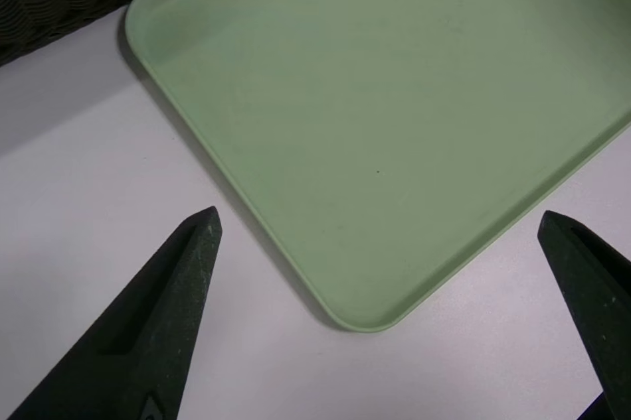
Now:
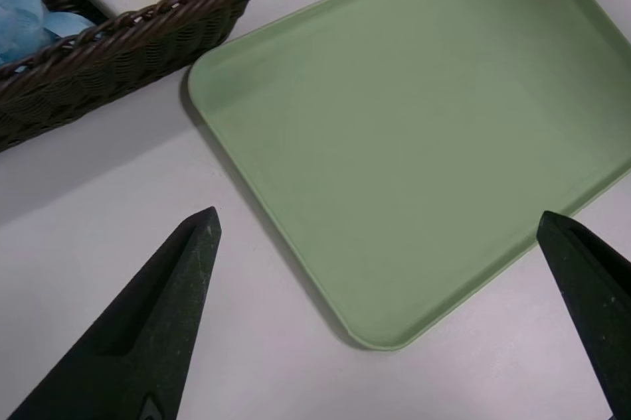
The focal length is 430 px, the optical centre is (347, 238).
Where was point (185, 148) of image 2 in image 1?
[131, 106]
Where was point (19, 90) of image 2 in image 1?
out of view
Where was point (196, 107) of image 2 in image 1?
[137, 56]
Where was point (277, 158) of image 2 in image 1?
[239, 117]
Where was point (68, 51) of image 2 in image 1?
out of view
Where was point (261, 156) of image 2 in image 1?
[219, 115]
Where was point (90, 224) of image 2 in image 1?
[18, 202]
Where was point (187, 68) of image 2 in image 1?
[124, 8]
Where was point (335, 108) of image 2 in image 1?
[304, 56]
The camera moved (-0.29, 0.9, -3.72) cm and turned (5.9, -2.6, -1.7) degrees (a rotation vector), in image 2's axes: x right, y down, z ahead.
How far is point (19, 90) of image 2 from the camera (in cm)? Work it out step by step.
Match in image 1: out of view, so can't triangulate
Depth by eye ≈ 21.9 cm
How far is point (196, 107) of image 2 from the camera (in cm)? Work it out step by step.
Match in image 1: (137, 56)
Lens distortion: small
Corrected for the turn = (137, 56) rotated by (-5.9, 2.6, 1.7) degrees = (172, 104)
Disparity in x = 172 − 196 = -24 px
Pixels from centre = 172 − 347 = -175 px
Depth = (focal length × move right − pixels from centre × move ahead) ÷ disparity = (430 × (-0.29) − (-175) × (-3.72)) ÷ (-24) = (-124.7 − 651) ÷ (-24) = -775.7 ÷ (-24) = 32.3 cm
